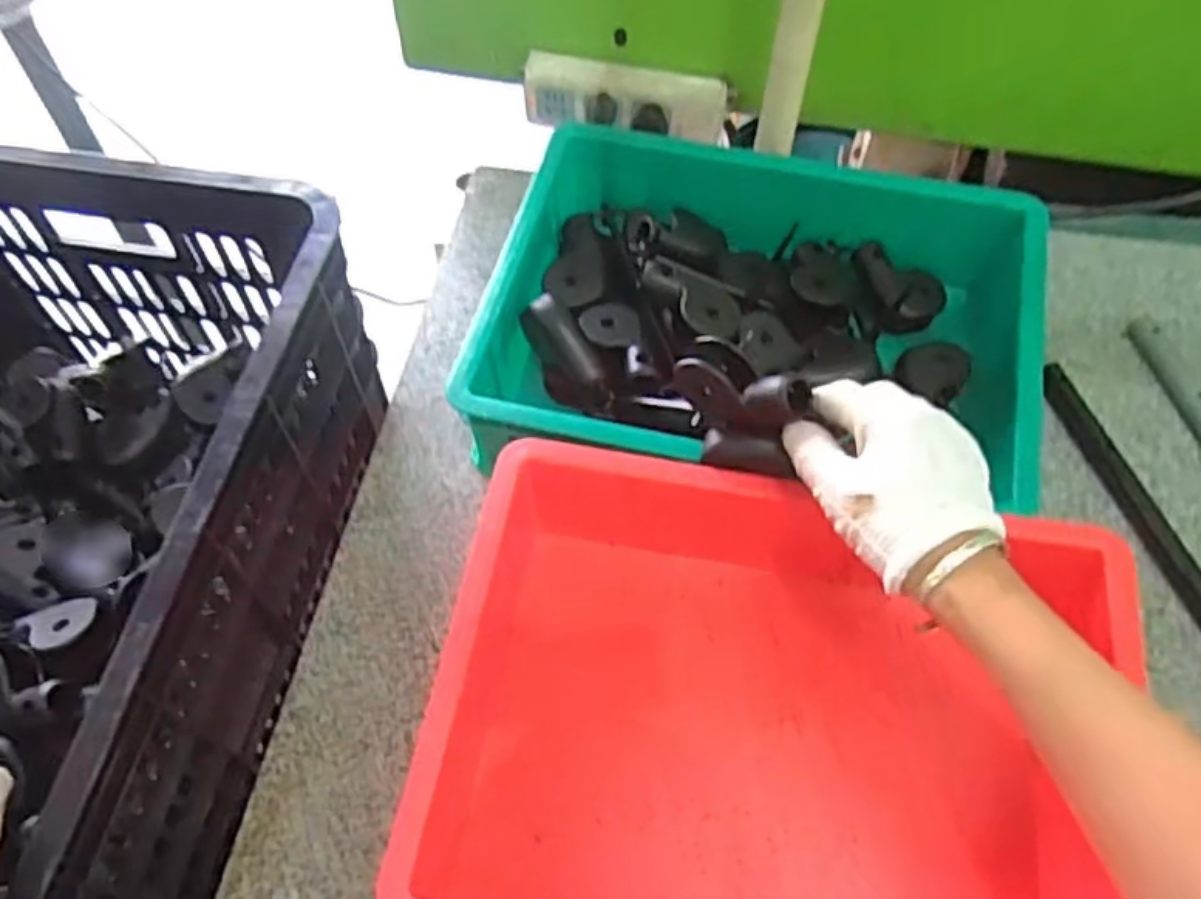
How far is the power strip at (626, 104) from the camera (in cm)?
75.8
